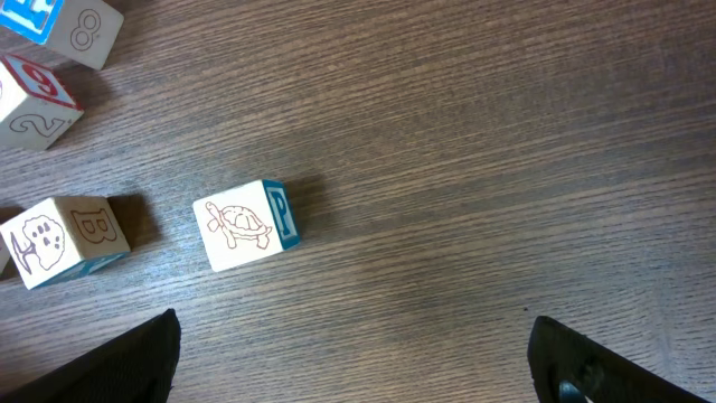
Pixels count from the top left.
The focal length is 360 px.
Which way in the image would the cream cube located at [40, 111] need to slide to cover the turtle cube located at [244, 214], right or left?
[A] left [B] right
[B]
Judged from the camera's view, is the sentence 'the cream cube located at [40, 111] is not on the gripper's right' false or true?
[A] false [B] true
[B]
